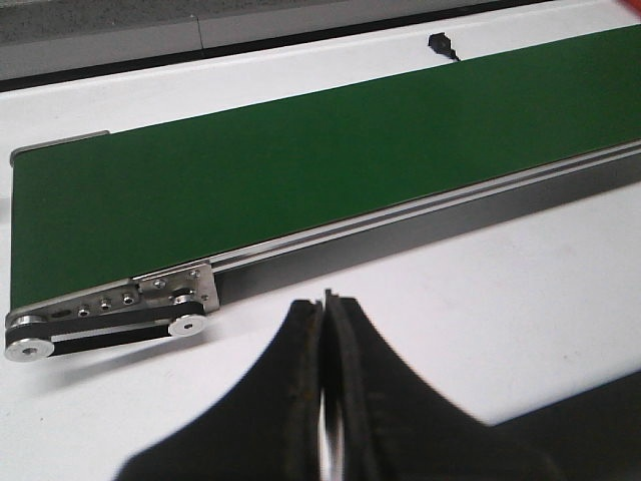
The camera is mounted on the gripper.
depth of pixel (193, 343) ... 38.0 centimetres.
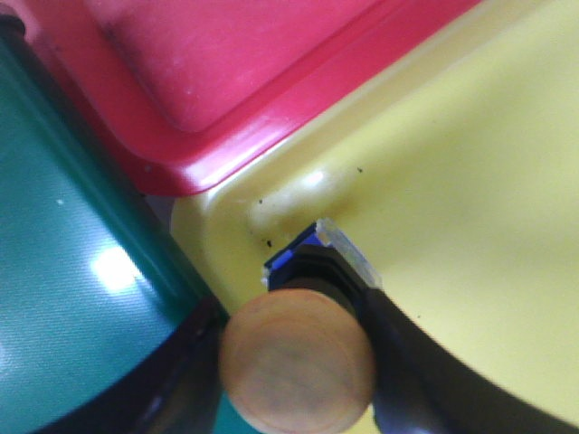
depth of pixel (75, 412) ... 6.7 centimetres.
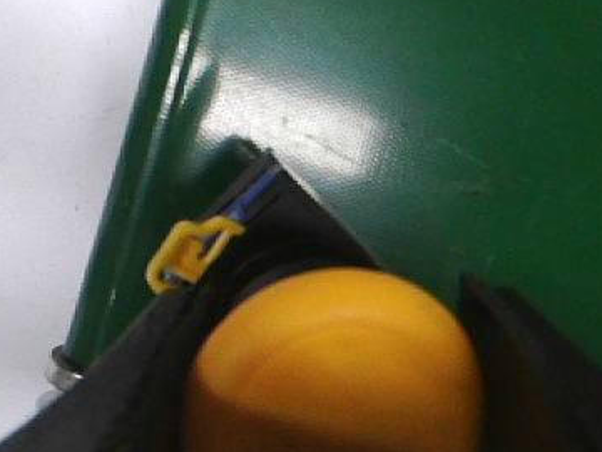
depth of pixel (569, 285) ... 20.2 centimetres.
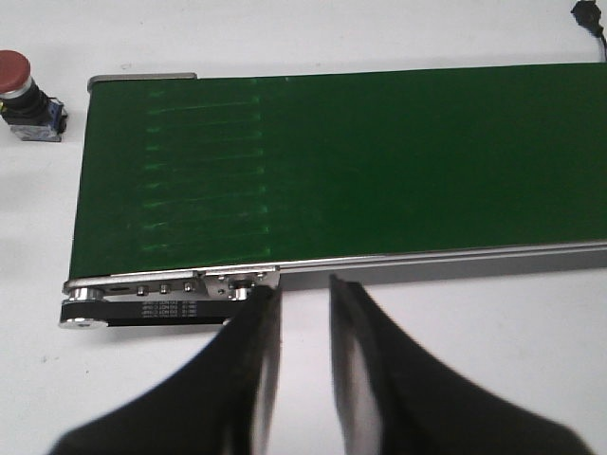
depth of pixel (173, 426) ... 6.0 centimetres.
